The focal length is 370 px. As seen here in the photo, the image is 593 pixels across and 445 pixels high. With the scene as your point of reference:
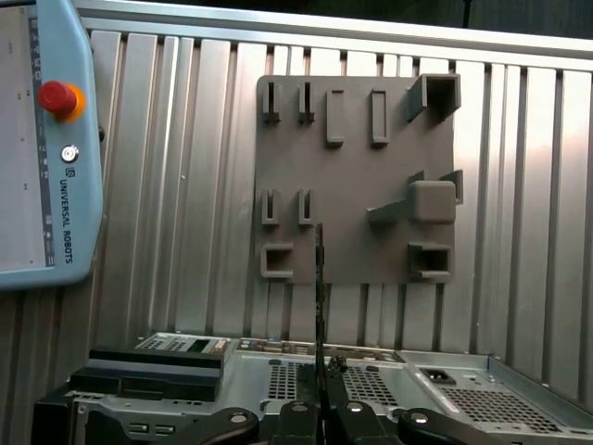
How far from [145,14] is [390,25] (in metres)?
0.27

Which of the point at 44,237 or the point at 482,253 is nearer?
the point at 44,237

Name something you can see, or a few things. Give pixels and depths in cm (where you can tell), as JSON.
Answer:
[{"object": "pendant", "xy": [38, 157], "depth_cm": 34.9}, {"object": "plate", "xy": [358, 184], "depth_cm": 37.9}, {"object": "ram", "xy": [319, 269]}]

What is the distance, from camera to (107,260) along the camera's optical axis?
37.9cm

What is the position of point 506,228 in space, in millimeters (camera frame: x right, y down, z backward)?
(223, 1, -386)

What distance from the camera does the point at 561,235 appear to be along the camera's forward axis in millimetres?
386

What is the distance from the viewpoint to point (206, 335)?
1.231ft

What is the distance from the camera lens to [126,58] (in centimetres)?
38.9

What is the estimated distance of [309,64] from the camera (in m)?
0.40

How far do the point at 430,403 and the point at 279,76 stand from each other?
327 millimetres

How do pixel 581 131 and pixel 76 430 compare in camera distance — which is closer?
pixel 76 430

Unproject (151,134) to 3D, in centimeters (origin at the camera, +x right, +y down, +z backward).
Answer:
(-15.1, -9.8, -38.5)

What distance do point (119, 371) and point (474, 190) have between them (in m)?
0.36

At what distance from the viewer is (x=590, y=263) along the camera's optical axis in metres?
0.39

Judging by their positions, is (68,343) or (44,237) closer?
(44,237)

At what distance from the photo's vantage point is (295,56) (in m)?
0.39

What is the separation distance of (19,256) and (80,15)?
0.856 ft

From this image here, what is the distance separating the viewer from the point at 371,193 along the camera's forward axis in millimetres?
379
